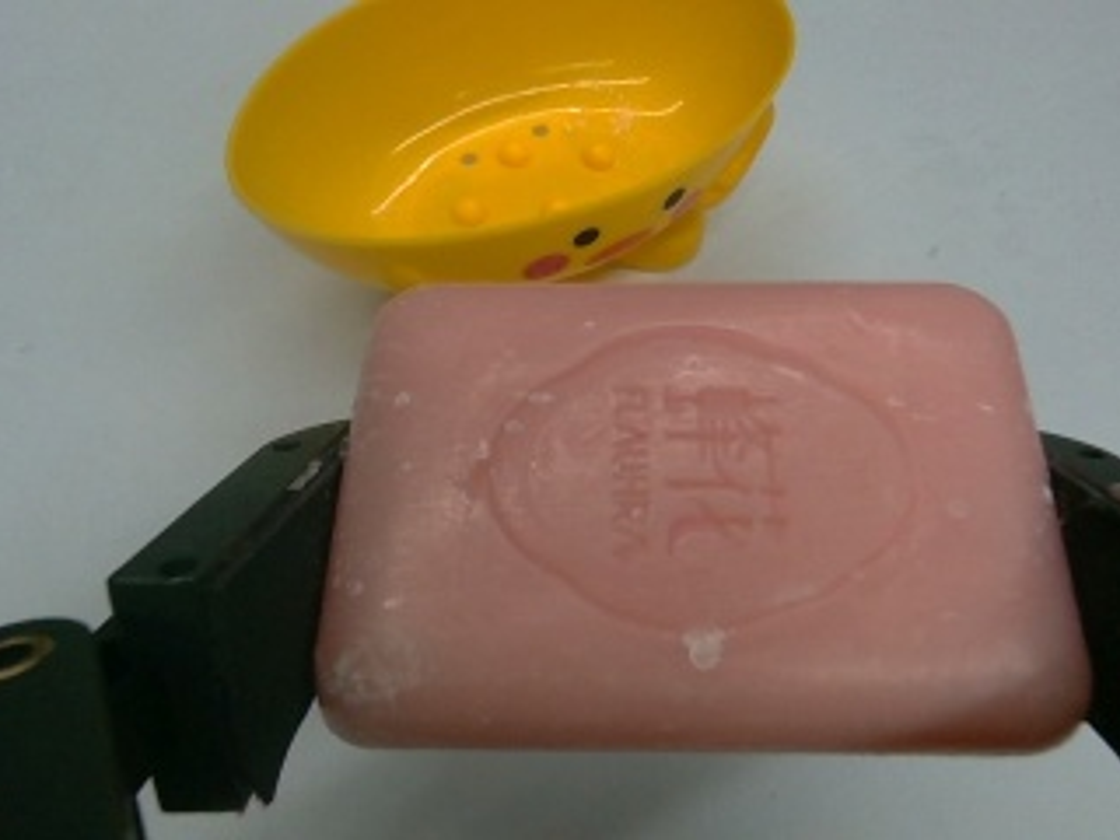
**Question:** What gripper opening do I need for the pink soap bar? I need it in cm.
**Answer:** Approx. 4.8 cm.

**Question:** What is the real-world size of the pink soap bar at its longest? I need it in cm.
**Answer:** Approx. 7.3 cm.

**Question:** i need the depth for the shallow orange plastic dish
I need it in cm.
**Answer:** Approx. 18.9 cm.

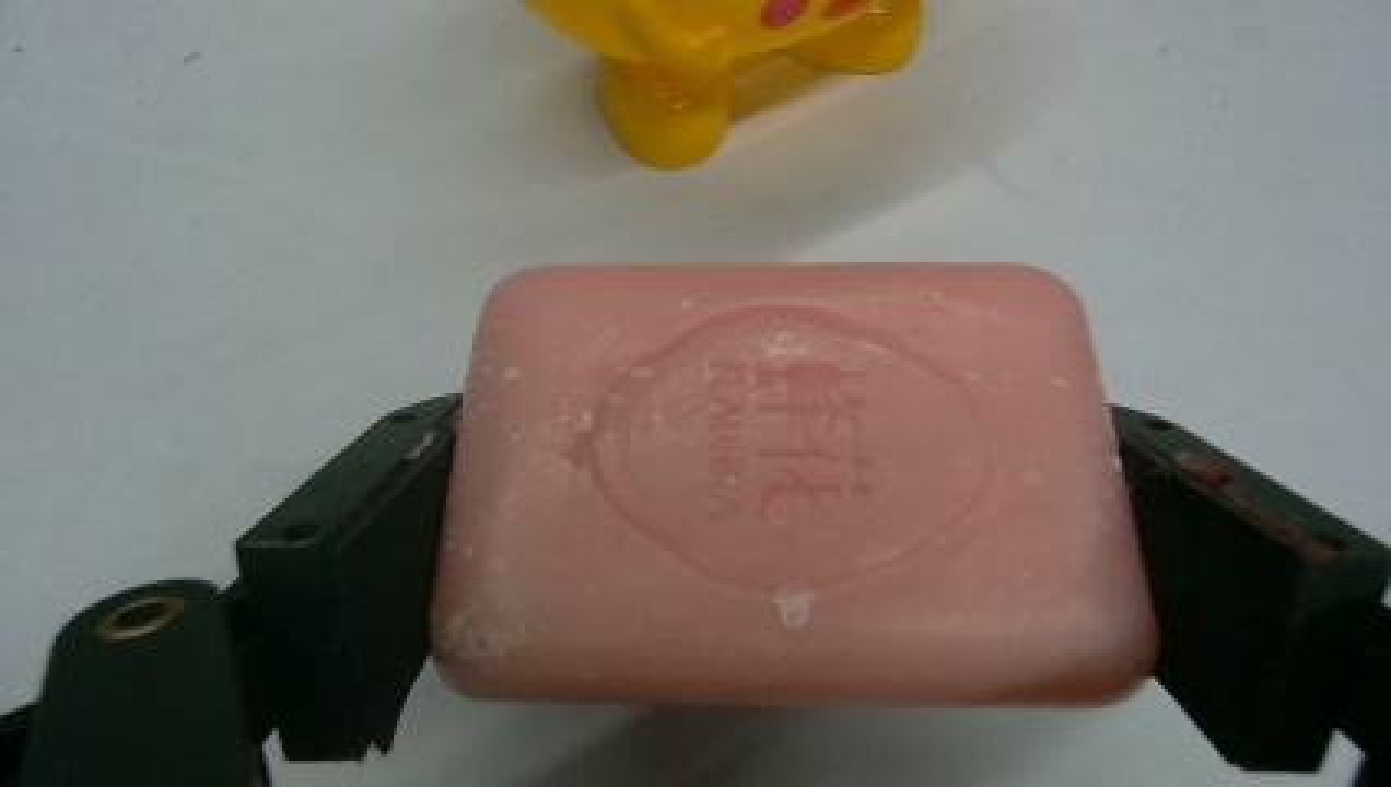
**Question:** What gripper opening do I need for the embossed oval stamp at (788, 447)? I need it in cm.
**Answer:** Approx. 3.7 cm.

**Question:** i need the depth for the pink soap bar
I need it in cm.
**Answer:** Approx. 7.4 cm.

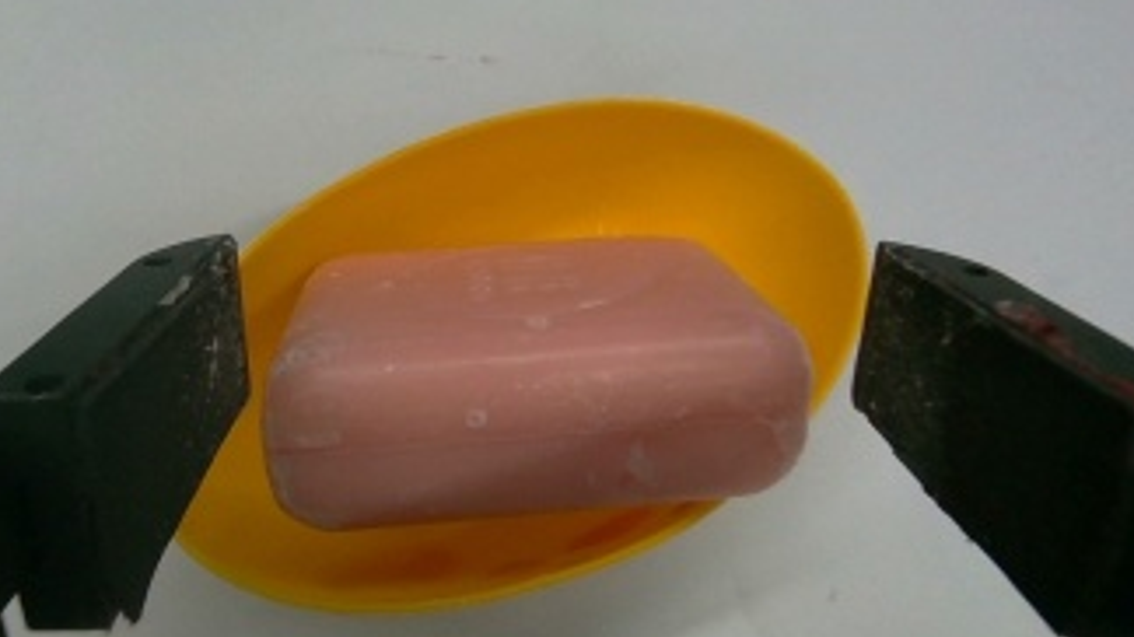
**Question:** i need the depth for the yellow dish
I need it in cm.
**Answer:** Approx. 14.8 cm.

